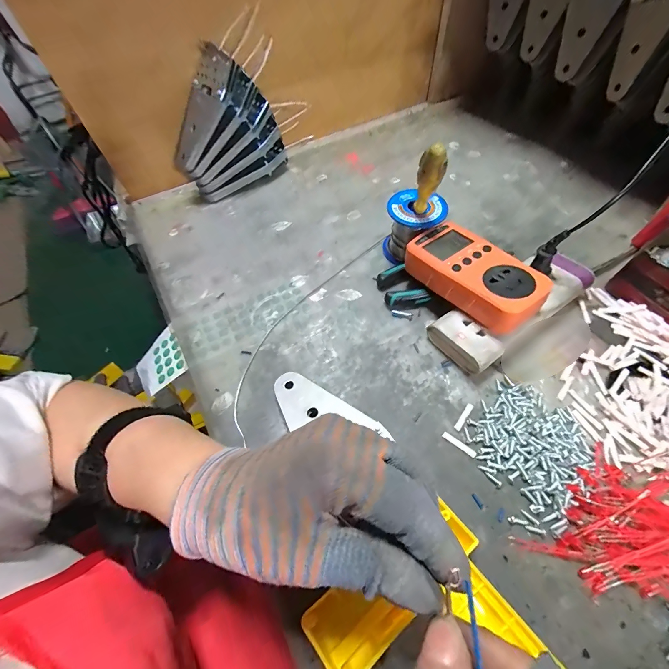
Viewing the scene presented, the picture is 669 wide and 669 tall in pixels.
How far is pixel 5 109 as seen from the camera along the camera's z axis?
176.9 centimetres

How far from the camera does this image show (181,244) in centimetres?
42.7

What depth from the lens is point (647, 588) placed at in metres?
0.213

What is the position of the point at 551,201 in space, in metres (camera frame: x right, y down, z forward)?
(0.291, -0.179, 0.433)

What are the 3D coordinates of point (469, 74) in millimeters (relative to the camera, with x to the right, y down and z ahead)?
(234, -449, 558)

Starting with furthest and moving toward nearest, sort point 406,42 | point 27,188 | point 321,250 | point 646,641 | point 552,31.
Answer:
point 27,188
point 406,42
point 552,31
point 321,250
point 646,641

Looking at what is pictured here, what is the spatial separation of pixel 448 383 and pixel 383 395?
63 mm

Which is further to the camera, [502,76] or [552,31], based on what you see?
[502,76]

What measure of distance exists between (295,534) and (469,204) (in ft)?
1.480

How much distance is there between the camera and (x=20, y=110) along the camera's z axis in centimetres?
179.5

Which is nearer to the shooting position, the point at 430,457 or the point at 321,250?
the point at 430,457

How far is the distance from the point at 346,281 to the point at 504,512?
26.5 cm

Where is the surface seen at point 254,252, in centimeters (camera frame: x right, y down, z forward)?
(-10.1, -10.4, 40.9)

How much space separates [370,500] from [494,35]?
70.3cm

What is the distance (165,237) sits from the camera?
0.431m

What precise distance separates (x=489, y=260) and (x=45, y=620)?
15.07 inches

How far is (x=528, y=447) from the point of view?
0.261 meters

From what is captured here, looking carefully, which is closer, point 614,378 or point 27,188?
point 614,378

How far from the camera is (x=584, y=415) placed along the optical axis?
10.92 inches

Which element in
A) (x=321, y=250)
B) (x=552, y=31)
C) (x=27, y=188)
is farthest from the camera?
(x=27, y=188)

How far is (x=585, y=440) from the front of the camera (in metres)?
0.264

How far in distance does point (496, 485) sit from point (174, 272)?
1.317ft

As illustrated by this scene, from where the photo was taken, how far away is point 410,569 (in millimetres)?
135
